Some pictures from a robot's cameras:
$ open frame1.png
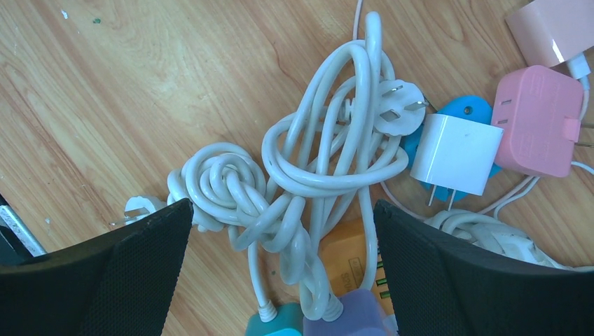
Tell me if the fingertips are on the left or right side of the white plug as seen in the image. left
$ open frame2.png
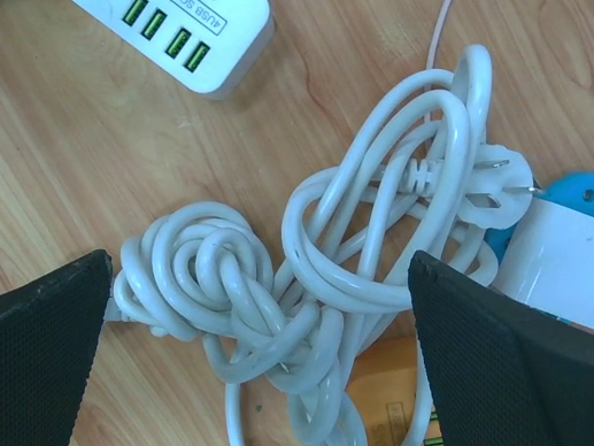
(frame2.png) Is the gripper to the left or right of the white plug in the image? left
